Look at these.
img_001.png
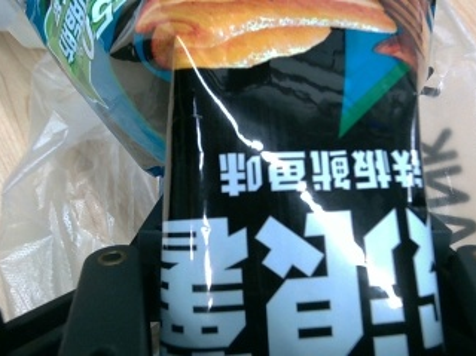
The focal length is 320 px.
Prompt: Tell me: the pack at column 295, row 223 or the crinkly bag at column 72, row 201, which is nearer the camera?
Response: pack

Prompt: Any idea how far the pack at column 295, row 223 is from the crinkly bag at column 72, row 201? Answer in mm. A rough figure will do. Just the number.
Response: 171

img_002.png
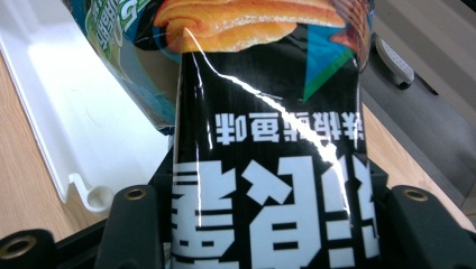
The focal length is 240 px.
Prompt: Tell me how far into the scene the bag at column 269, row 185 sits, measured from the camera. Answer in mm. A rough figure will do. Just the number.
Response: 61

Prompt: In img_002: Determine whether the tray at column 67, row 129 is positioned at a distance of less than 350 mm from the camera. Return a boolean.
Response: true

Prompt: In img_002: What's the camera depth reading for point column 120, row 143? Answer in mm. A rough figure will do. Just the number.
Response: 278

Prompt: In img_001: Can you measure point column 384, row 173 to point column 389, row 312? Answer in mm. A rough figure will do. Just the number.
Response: 27

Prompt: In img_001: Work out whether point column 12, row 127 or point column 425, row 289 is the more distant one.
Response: point column 12, row 127

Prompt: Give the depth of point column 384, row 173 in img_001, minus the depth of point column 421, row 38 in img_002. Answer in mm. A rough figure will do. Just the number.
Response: -1083

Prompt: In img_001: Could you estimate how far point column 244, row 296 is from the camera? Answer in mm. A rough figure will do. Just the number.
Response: 60

